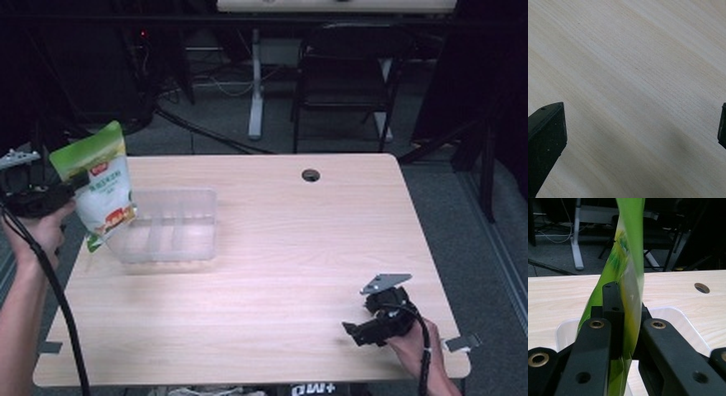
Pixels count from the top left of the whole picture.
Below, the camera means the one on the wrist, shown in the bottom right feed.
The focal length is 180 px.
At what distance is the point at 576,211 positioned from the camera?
1.426 meters

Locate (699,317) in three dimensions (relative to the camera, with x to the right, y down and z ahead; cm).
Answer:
(18.8, 5.3, 49.4)

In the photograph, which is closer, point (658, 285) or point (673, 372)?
point (673, 372)

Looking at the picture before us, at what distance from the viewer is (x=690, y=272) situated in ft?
2.110

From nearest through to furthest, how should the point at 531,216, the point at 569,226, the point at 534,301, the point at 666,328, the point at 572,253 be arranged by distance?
the point at 666,328 < the point at 534,301 < the point at 531,216 < the point at 572,253 < the point at 569,226

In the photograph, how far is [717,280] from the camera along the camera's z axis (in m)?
0.648

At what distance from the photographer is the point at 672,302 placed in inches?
19.96

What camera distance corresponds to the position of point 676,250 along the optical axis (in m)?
1.980

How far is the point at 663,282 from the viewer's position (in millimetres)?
563

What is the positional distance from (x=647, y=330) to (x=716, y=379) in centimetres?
3.0

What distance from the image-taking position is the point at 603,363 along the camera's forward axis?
2.16 inches

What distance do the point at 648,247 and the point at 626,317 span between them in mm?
1209

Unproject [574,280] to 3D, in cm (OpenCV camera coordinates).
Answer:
(-14.2, -4.6, 47.1)

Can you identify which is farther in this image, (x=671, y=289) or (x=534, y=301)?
(x=671, y=289)

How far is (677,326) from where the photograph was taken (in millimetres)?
357

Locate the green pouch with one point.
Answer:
(628, 280)

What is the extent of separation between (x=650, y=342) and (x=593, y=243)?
1824mm

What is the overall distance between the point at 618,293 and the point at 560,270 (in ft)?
4.616
